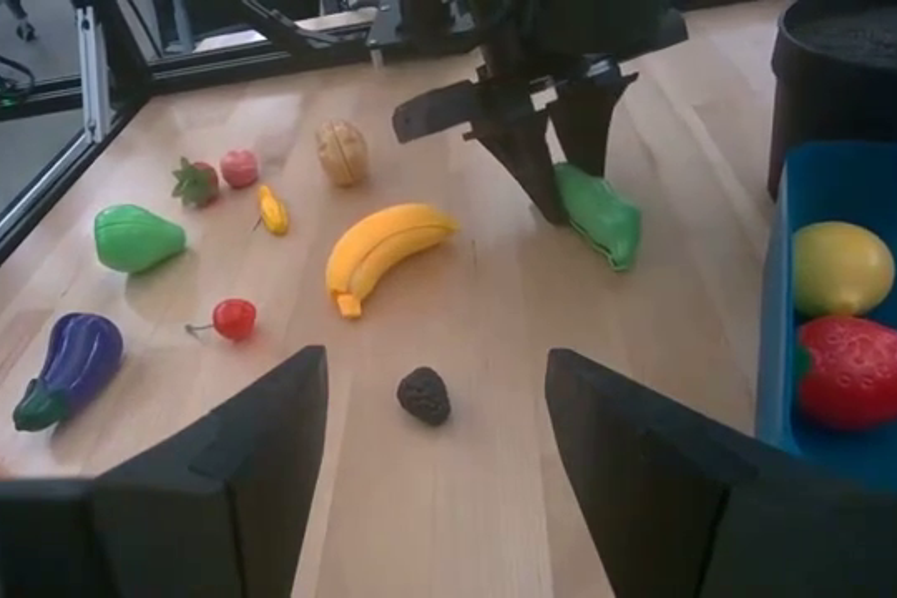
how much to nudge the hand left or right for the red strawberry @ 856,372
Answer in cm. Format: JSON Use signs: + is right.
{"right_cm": 16.6}
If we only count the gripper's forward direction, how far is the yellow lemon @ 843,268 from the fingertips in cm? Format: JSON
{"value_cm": 12.8}
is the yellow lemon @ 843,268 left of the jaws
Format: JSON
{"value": false}
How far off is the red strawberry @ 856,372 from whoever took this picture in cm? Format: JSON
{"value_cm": 20.0}
